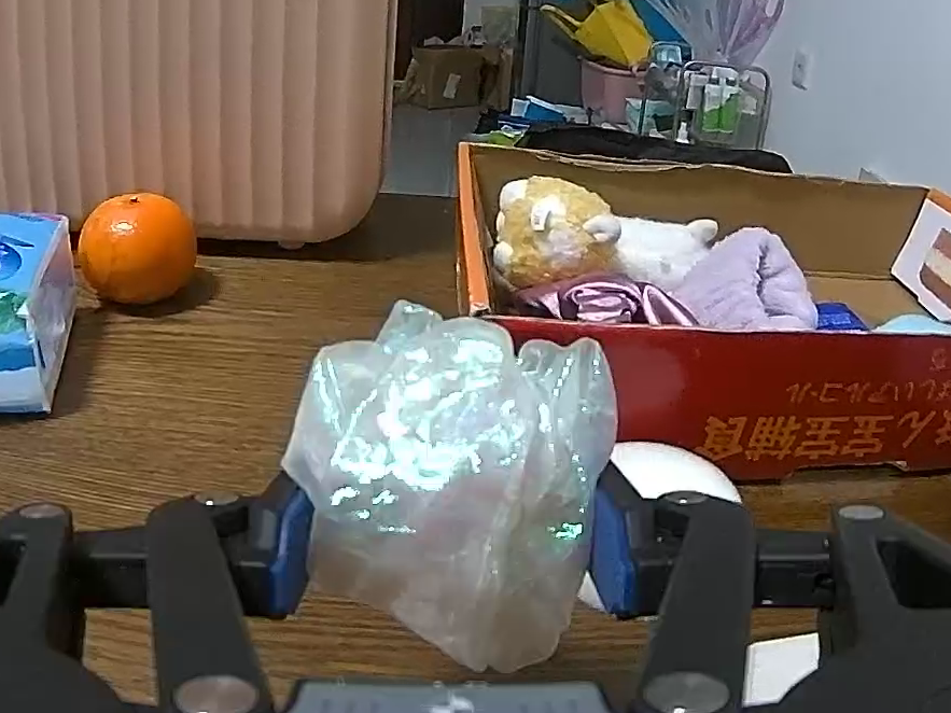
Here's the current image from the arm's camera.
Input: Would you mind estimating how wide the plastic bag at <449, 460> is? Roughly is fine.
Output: 2 inches
